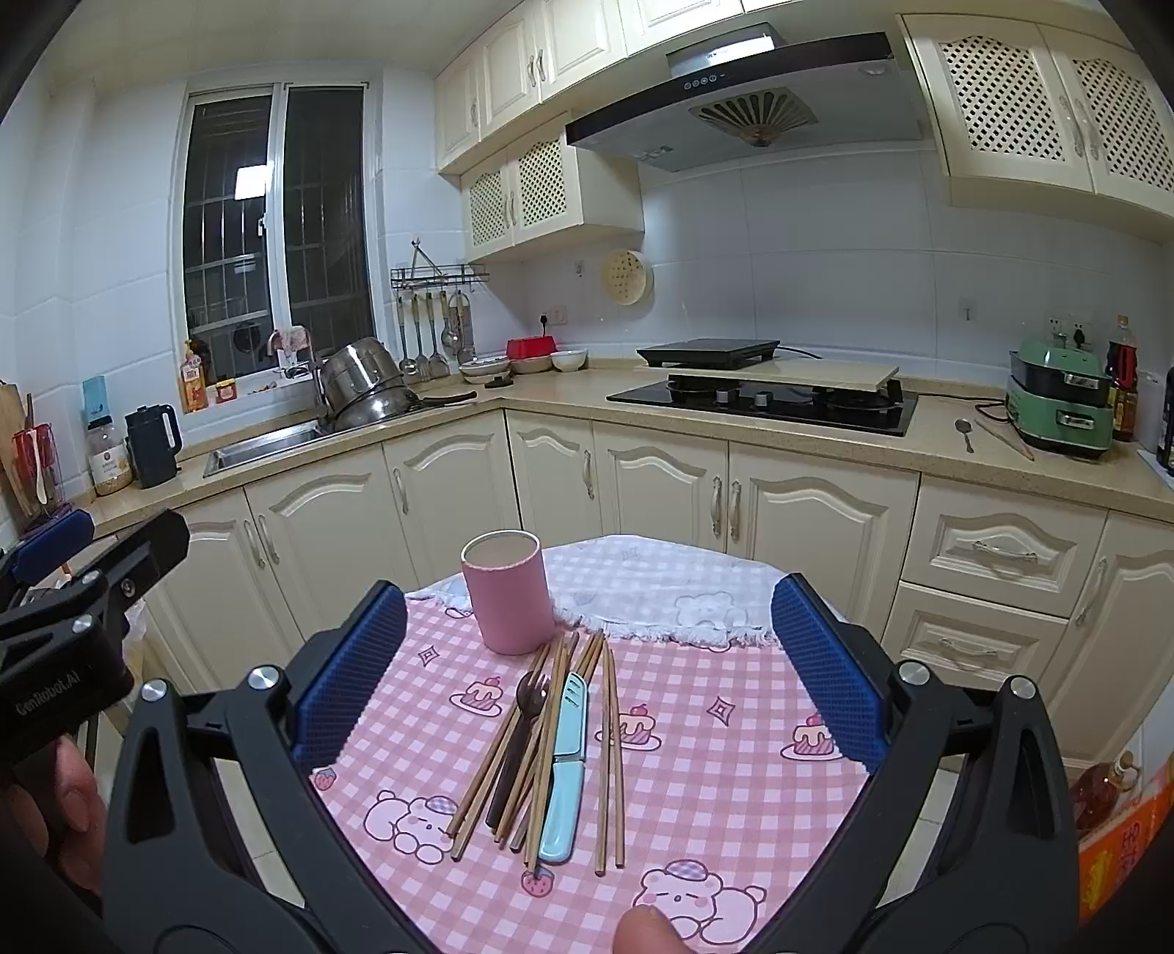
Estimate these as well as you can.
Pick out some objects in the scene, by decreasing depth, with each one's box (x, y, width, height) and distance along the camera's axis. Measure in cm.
1. red container: [506, 335, 52, 25], 194.7 cm
2. stainless steel pot: [320, 338, 83, 77], 137.2 cm
3. stainless steel pot: [334, 385, 142, 47], 136.2 cm
4. black induction cooker: [637, 338, 143, 32], 102.8 cm
5. black range hood: [566, 32, 357, 140], 98.7 cm
6. black gas stove: [608, 371, 309, 65], 86.6 cm
7. pink cup: [461, 530, 94, 125], 40.6 cm
8. light blue knife: [539, 673, 49, 191], 32.9 cm
9. wooden chopstick: [451, 707, 70, 155], 26.6 cm
10. wooden chopstick: [525, 638, 43, 233], 25.8 cm

